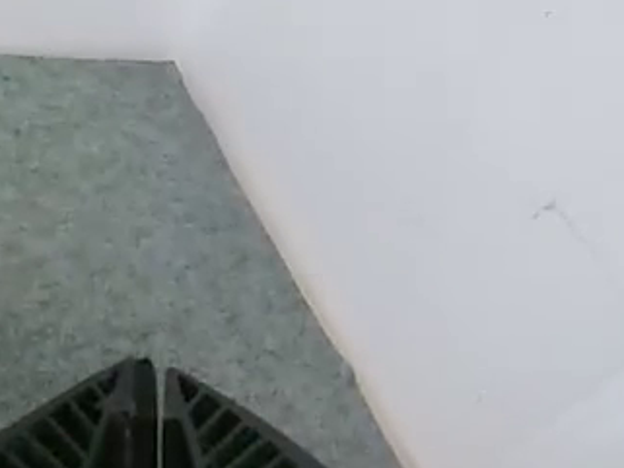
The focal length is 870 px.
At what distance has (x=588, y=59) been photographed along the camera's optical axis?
0.47 meters

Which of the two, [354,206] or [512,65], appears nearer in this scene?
[512,65]

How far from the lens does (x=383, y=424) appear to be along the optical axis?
0.59m

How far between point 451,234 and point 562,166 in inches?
3.24

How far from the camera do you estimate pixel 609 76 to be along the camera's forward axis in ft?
1.50

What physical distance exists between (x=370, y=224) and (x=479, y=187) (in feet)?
0.29

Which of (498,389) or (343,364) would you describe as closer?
(498,389)

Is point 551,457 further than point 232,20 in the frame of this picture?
No

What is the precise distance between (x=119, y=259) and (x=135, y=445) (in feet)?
1.46

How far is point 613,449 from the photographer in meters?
0.48

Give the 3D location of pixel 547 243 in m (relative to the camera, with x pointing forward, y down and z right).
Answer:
(0.495, 0.005, 0.127)

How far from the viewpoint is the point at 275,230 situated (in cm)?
65.0

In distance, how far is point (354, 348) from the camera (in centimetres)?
60.5

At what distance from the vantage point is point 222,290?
0.59 metres

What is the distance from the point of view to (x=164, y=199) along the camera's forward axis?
61.3 centimetres

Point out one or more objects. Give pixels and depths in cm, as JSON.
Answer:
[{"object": "white wall", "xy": [510, 68], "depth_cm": 49.8}]

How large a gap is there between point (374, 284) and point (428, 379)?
0.233 feet

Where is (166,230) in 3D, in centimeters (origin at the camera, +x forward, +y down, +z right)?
(59.6, -0.3, -10.0)
